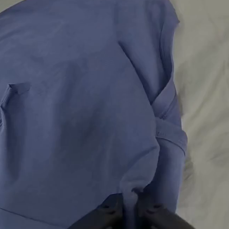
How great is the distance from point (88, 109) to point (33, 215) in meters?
0.12

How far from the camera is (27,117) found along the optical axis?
212mm

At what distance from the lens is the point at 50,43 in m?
0.27

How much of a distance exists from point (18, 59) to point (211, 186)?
0.955 ft

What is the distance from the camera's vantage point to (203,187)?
5.74 inches

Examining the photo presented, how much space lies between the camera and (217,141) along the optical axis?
16.1 centimetres

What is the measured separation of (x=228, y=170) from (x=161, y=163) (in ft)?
0.20

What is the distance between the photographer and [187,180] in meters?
0.15

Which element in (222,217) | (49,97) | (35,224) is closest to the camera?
(222,217)

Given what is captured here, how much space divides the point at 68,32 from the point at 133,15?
0.10 meters

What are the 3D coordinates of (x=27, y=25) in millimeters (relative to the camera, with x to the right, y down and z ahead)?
(-153, -154, 306)

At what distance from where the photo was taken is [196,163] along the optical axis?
157mm

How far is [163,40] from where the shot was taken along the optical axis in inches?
8.80

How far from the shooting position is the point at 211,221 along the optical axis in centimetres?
13.1

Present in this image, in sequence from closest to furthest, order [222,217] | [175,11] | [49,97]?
[222,217], [49,97], [175,11]

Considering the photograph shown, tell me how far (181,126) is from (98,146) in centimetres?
7.7

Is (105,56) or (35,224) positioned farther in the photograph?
(105,56)

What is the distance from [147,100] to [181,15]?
0.16 metres

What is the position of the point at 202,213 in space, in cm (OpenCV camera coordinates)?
(6.9, 7.9, 13.6)

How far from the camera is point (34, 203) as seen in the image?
0.544 feet

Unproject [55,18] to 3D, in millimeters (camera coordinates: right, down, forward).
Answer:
(-97, -155, 293)

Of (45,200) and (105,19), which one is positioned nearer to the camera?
(45,200)

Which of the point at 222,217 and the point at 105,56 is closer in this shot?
the point at 222,217
